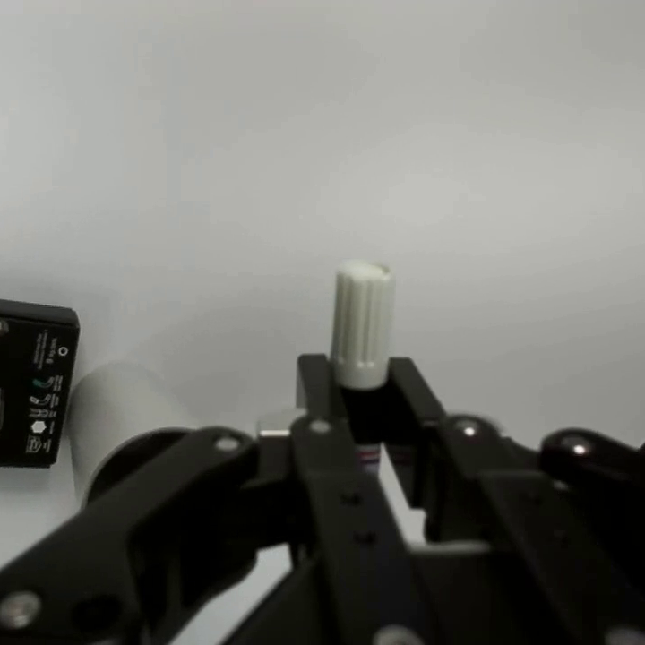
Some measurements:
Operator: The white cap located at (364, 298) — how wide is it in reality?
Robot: 1.4 cm
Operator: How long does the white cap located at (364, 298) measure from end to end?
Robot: 3.2 cm
